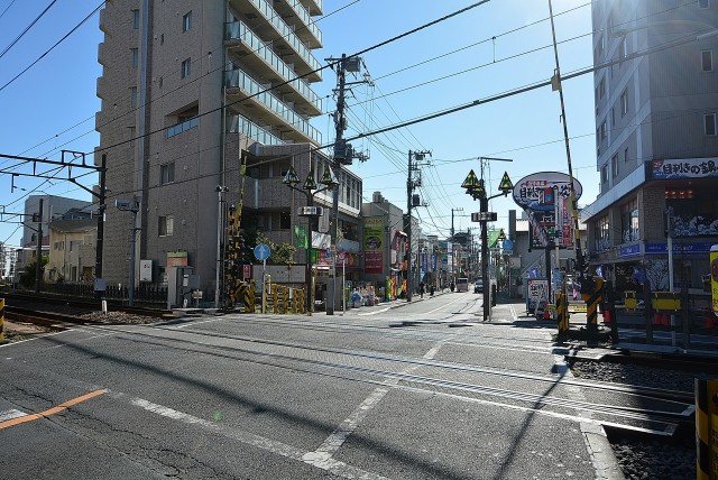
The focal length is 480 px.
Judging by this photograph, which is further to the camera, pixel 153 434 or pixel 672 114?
pixel 672 114

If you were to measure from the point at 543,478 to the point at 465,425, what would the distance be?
4.45 feet

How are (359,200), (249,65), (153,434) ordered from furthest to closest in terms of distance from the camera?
(359,200), (249,65), (153,434)

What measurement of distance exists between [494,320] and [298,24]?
30.1 m

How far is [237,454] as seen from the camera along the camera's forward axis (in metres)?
4.57

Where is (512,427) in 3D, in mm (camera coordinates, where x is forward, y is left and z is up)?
(5246, -1664, -2042)

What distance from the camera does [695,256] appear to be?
78.7 ft

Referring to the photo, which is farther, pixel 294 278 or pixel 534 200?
pixel 294 278

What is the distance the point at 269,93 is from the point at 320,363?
28649 millimetres

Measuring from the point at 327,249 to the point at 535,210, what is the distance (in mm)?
15969

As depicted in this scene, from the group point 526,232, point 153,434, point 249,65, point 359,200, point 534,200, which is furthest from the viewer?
point 526,232

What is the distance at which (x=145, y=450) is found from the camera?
4.74m

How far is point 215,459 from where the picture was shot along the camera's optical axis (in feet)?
14.7

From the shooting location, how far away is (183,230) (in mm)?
30984

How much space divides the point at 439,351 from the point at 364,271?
3472 centimetres

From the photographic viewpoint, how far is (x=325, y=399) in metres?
6.31

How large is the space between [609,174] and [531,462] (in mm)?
34930

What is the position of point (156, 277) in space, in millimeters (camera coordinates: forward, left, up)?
(33125, 13892, -2578)

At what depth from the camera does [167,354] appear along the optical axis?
9469 millimetres

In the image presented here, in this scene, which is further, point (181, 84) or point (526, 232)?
point (526, 232)

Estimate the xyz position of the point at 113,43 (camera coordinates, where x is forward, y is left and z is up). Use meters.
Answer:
(38.91, 19.75, 15.86)

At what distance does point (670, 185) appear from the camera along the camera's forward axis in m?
24.5

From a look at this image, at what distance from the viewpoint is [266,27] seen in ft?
111
